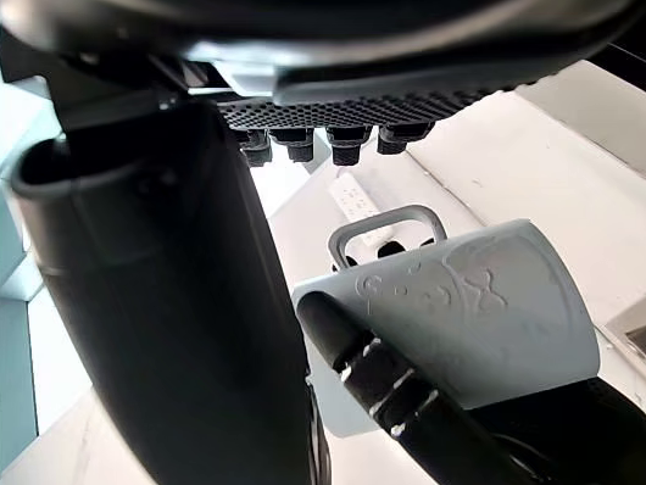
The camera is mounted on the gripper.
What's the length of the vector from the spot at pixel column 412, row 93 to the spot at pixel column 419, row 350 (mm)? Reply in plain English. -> Taking depth into account, the spot at pixel column 412, row 93 and the spot at pixel column 419, row 350 are 111 millimeters apart.
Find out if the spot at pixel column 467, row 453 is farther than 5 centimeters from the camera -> yes
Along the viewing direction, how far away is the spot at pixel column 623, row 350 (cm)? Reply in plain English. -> The spot at pixel column 623, row 350 sits 62.1 centimeters from the camera.
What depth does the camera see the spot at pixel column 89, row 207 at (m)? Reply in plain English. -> The distance from the camera to the spot at pixel column 89, row 207 is 0.044 meters.
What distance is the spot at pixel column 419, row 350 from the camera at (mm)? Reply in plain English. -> From the lens, the spot at pixel column 419, row 350 is about 144 millimeters away.
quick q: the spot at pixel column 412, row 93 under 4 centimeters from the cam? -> no
